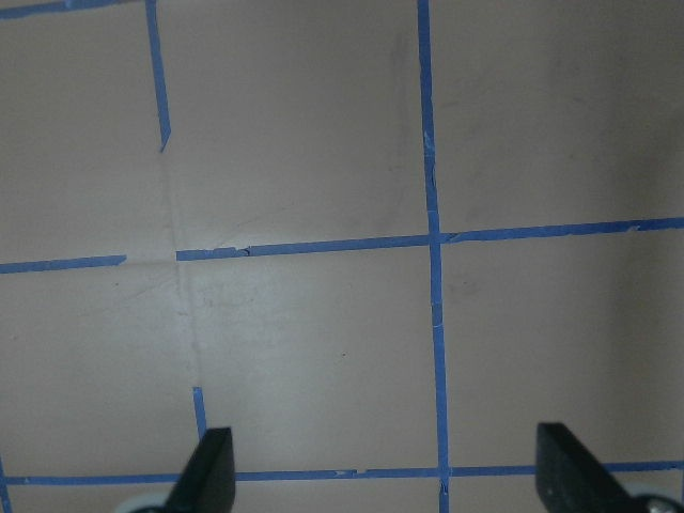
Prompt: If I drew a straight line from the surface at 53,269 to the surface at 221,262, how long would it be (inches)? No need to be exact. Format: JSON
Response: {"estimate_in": 7}

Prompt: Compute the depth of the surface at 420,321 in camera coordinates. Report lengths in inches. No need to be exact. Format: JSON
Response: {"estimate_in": 19}

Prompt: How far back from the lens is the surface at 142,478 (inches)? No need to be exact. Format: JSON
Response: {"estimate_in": 21}

